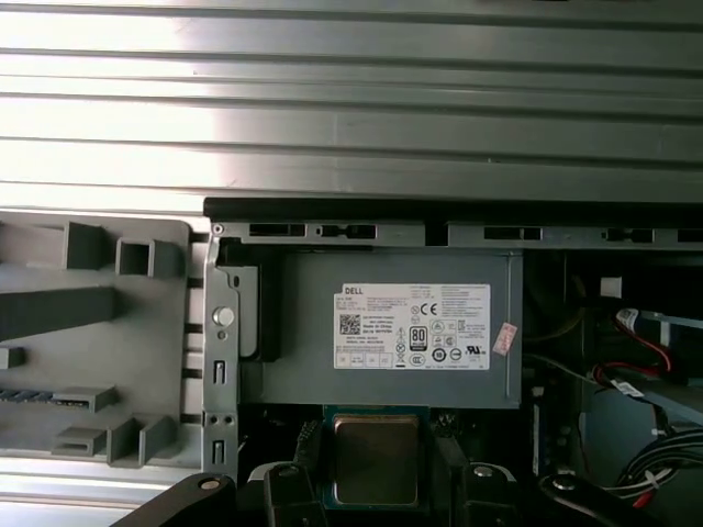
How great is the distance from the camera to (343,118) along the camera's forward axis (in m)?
0.378

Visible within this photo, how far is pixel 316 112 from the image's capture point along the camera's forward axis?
37.9 centimetres

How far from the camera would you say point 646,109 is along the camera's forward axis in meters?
0.368

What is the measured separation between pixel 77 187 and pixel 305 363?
0.305 meters

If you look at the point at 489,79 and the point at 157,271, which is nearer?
the point at 157,271

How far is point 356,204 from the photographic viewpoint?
20.5cm

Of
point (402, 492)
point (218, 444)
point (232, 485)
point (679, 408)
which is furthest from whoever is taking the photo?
point (679, 408)

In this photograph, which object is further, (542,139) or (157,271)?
(542,139)

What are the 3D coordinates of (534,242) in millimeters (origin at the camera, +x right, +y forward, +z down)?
(88, 206, -13)

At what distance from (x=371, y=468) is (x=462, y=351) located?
0.086m

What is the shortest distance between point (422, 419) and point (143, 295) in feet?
0.997

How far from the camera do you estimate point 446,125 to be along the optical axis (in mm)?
375

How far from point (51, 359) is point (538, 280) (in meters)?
0.428

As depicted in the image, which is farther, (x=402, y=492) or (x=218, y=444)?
(x=218, y=444)

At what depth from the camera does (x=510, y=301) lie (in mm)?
216

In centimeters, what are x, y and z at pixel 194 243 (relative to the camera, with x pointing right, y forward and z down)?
(-13.6, 38.2, -2.3)

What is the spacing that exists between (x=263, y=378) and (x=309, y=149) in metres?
0.226

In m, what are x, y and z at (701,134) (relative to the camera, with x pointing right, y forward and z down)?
(0.299, 0.366, -0.115)

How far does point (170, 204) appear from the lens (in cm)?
38.3

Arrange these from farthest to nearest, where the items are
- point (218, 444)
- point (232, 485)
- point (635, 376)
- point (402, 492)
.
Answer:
point (635, 376)
point (218, 444)
point (402, 492)
point (232, 485)

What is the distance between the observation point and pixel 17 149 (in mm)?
390

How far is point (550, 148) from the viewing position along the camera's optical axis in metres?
0.371

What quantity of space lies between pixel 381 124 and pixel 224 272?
0.230 meters
